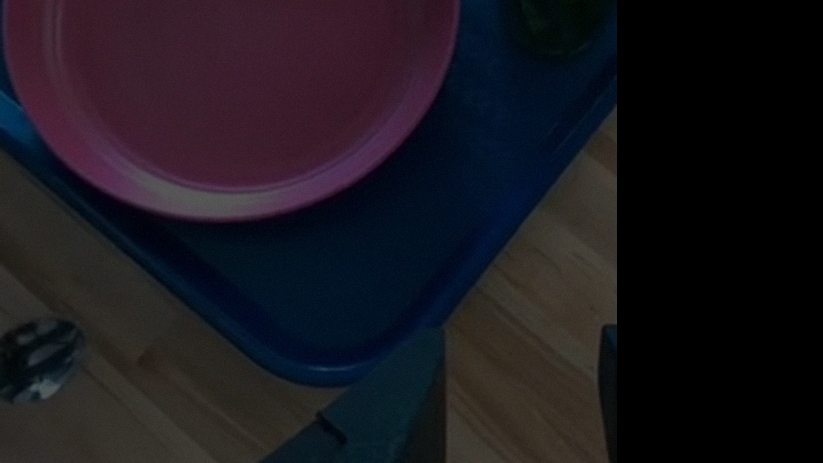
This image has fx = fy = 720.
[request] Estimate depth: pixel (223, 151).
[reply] 42.8 cm
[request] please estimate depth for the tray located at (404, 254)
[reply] 40.5 cm
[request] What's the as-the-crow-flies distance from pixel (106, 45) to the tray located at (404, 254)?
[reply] 21.2 cm
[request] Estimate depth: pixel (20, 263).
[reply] 44.8 cm
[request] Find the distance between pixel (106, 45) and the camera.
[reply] 44.8 cm
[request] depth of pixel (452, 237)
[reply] 40.2 cm
